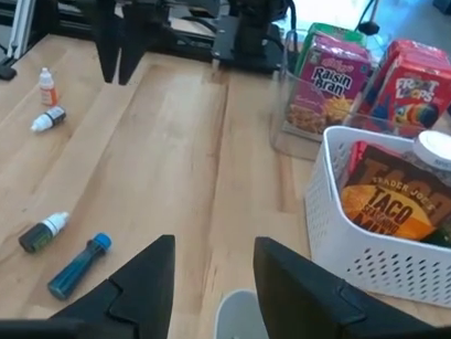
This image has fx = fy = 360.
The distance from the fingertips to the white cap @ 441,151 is 30.8 cm.
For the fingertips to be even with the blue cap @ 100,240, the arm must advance 18.4 cm.
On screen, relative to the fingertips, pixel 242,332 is lower.
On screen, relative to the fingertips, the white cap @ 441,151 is higher.
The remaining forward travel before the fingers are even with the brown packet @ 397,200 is 17.7 cm.
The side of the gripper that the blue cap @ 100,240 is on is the left.
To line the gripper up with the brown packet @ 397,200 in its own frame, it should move 16.3 cm to the right and 5.8 cm down.
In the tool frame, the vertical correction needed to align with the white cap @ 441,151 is 2.6 cm down.
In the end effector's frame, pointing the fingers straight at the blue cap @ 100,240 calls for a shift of 8.8 cm to the left and 9.9 cm down.
